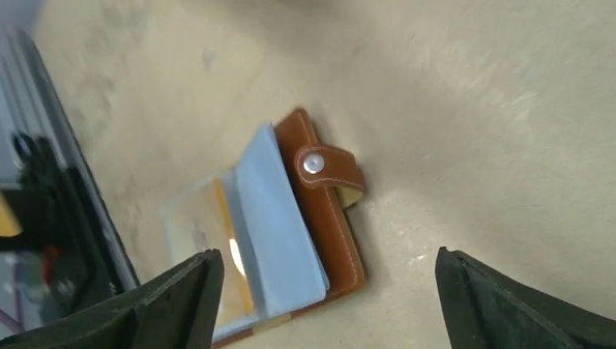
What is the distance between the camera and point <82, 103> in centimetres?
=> 45.8
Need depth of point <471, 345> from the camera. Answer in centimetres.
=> 10.0
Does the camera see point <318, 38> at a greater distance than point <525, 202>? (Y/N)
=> Y
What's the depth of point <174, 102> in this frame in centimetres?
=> 34.9
